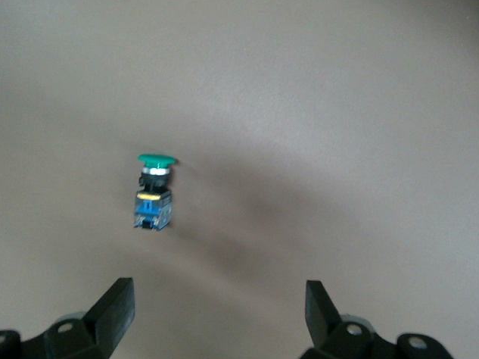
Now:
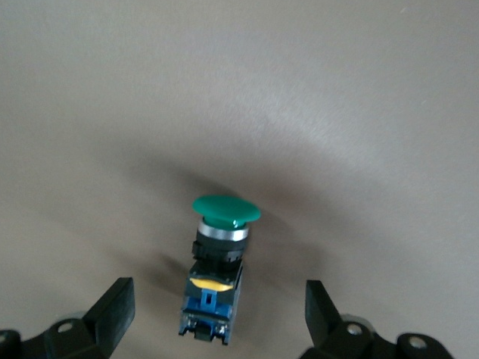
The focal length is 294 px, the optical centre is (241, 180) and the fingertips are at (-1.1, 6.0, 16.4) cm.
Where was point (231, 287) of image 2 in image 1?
[159, 198]
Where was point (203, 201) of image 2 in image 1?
[143, 155]
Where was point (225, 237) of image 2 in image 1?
[155, 173]
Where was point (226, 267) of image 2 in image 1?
[157, 190]
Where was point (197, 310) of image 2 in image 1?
[142, 212]
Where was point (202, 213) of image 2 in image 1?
[142, 160]
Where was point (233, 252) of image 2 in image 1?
[159, 181]
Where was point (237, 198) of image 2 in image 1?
[164, 154]
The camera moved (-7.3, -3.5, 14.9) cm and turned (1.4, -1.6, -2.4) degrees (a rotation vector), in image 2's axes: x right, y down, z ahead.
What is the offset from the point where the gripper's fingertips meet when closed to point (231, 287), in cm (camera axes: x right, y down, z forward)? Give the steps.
Match in image 1: (159, 198)
Lens distortion: small
Without the rotation = (159, 198) rotated by (-1.4, 1.6, 2.4) degrees = (167, 202)
Disparity in y = 202 - 287 = -85 px
Pixels from centre = 202 - 180 = 22 px
Depth = (focal length × move down - pixels from centre × move ahead) / disparity = (294 × (-3.5) - 22 × 14.9) / (-85) = (-1029 - 327.8) / (-85) = -1356.8 / (-85) = 16.0 cm
Right of the camera = (x - centre x) × depth / focal length = (231 - 241) × 16.0 / 294 = -0.5 cm
Down from the camera = (y - centre y) × depth / focal length = (287 - 180) × 16.0 / 294 = 5.8 cm
Offset = (right, down, depth) - fingertips = (-0.5, 5.8, 16.0) - (-1.1, 6.0, 16.4) = (0.6, -0.2, -0.4) cm
Between the fingers? yes
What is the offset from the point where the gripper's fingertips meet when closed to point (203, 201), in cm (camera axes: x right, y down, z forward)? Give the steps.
Match in image 1: (143, 155)
Lens distortion: small
Without the rotation = (143, 155) rotated by (-1.4, 1.6, 2.4) degrees = (153, 159)
Disparity in x = 153 - 203 = -50 px
Pixels from centre = 153 - 241 = -88 px
Depth = (focal length × move right - pixels from centre × move ahead) / disparity = (294 × (-7.3) - (-88) × 14.9) / (-50) = (-2146.2 - (-1311.2)) / (-50) = -835 / (-50) = 16.7 cm
Right of the camera = (x - centre x) × depth / focal length = (203 - 241) × 16.7 / 294 = -2.2 cm
Down from the camera = (y - centre y) × depth / focal length = (201 - 180) × 16.7 / 294 = 1.2 cm
Offset = (right, down, depth) - fingertips = (-2.2, 1.2, 16.7) - (-1.1, 6.0, 16.4) = (-1.1, -4.8, 0.3) cm
Between the fingers? no
